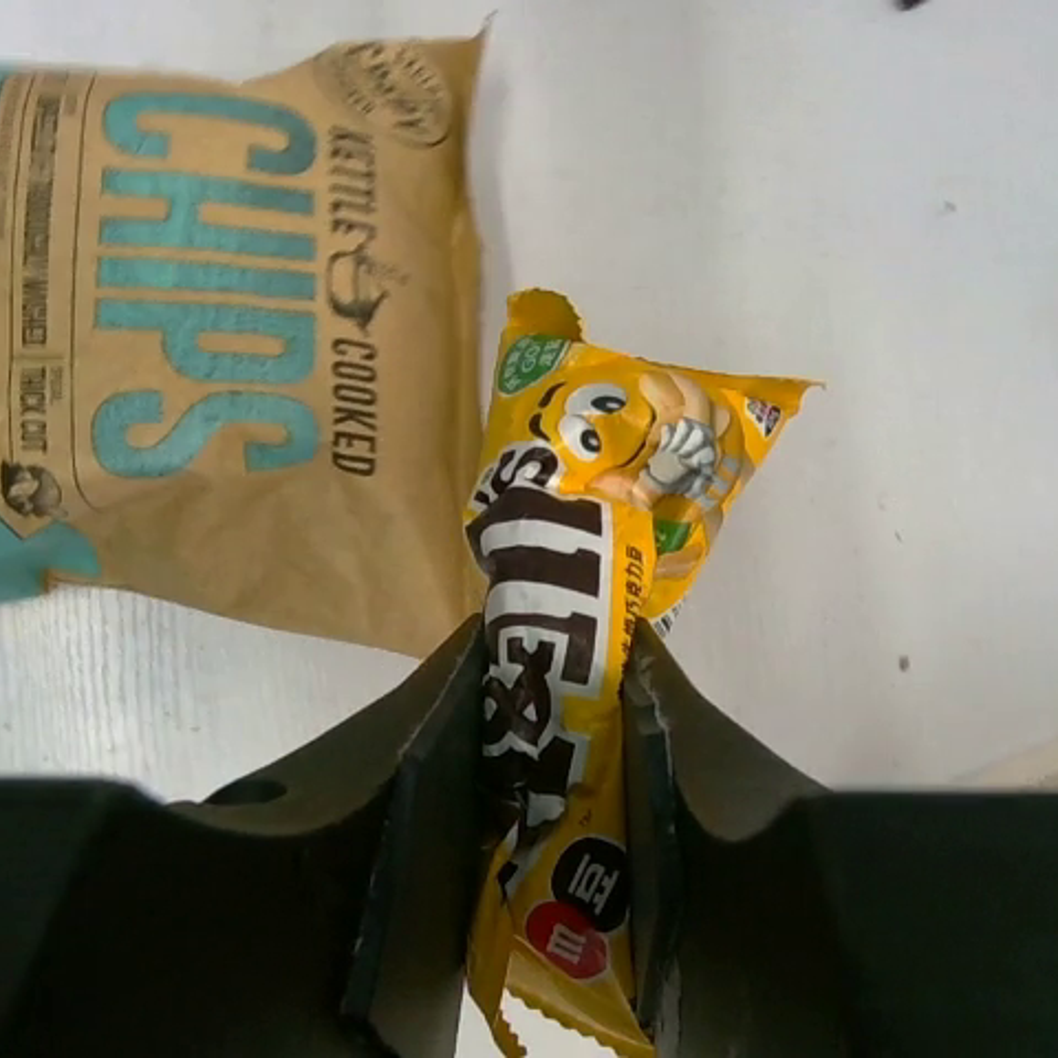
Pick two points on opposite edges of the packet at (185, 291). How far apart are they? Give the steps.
Actual size: about 14.8 cm
Opposite edges: (185, 78), (185, 602)
Size in pixels = 602 - 78 = 524 px
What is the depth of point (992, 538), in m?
0.394
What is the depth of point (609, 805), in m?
0.119
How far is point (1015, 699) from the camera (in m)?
0.395
